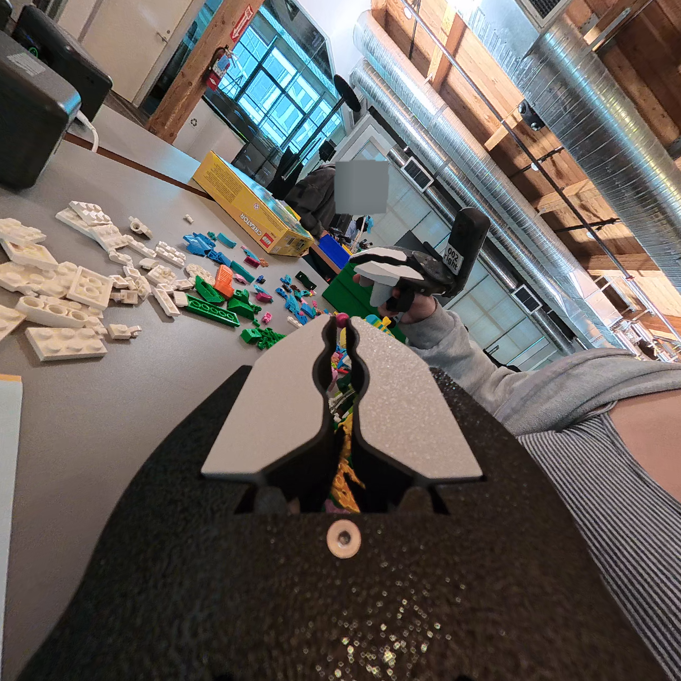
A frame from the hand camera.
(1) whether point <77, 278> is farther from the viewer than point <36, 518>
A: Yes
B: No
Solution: A
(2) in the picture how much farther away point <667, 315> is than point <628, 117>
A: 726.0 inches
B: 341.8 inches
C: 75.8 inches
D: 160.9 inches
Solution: C
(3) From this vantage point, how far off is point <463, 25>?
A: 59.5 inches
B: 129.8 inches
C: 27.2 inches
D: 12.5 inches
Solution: B
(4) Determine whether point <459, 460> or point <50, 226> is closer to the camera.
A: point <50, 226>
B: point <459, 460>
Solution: B
